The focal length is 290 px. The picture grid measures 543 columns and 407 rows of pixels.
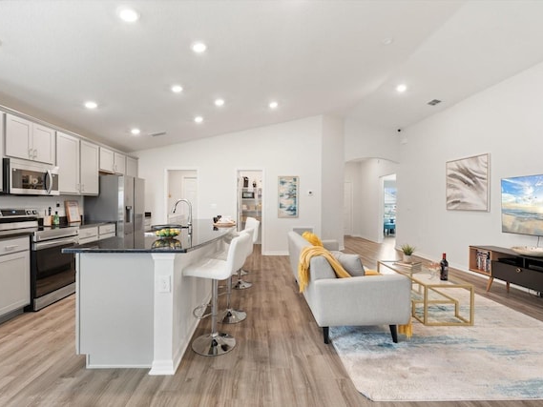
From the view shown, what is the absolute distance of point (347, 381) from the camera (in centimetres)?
208

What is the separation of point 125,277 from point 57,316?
172cm

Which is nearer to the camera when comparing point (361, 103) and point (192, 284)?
point (192, 284)

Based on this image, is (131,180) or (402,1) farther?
(131,180)

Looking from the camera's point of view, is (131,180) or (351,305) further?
(131,180)

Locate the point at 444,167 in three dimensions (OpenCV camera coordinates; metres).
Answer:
(3.55, -0.75, 6.01)

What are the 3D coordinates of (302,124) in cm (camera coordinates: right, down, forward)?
(75, -190, 689)

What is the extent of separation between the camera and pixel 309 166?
6.90 metres

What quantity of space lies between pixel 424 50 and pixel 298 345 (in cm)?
433

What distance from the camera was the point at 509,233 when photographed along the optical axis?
444 centimetres

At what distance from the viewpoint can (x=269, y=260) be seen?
246 inches

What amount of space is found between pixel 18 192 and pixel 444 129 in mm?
7184

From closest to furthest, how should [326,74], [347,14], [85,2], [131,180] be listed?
[85,2], [347,14], [326,74], [131,180]

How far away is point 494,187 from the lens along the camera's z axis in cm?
481

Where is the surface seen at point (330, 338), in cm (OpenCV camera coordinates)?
(55, 128, 271)

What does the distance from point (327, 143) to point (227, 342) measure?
5.46 m

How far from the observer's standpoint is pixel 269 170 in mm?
6857

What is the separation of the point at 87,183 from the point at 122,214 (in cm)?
76

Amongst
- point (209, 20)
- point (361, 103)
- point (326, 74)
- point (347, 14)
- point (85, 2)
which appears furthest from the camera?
point (361, 103)

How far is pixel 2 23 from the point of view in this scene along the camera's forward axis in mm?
2115

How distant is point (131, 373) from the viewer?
211 cm

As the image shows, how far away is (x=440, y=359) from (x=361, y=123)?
243 inches

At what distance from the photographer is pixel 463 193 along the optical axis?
542 centimetres
